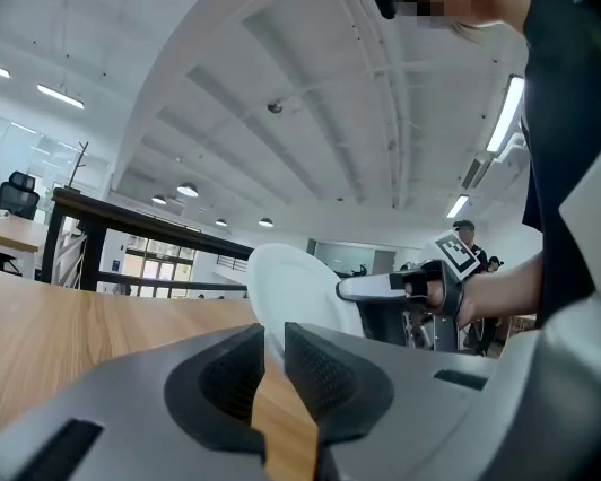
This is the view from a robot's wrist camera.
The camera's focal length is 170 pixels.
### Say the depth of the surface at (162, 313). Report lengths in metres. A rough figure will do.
About 0.37 m.

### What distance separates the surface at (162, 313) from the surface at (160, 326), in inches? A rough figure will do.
About 3 in apart.

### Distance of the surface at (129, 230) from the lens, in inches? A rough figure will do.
Roughly 17 in from the viewpoint.

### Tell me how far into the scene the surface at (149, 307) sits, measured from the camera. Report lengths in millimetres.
It's about 363 mm away.

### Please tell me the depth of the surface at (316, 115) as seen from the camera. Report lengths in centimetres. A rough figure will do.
I'd estimate 284 cm.

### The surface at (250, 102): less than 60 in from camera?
no

